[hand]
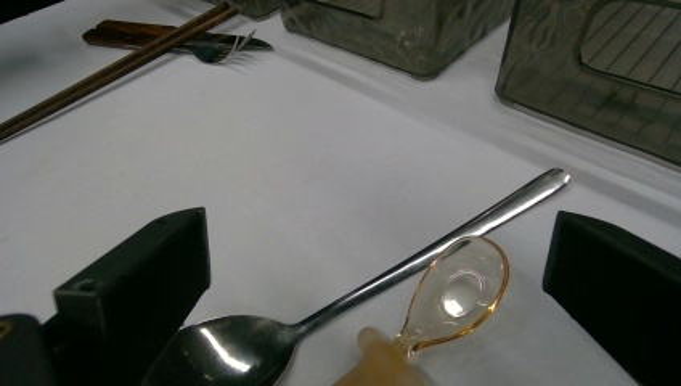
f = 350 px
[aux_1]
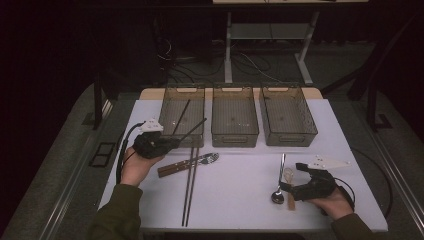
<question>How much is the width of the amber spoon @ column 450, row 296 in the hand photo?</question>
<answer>2.5 centimeters</answer>
